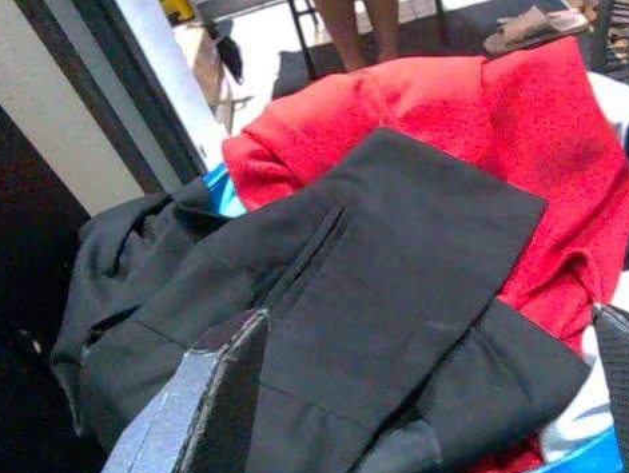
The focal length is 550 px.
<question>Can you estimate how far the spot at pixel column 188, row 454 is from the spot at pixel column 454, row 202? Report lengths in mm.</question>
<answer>~255 millimetres</answer>
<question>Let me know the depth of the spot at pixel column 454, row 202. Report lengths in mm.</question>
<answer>~305 millimetres</answer>
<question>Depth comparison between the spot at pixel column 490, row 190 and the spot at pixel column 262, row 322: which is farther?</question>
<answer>the spot at pixel column 490, row 190</answer>
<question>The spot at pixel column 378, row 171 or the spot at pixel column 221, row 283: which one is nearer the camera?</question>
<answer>the spot at pixel column 221, row 283</answer>
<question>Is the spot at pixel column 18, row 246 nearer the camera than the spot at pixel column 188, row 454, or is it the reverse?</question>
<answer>the spot at pixel column 188, row 454</answer>
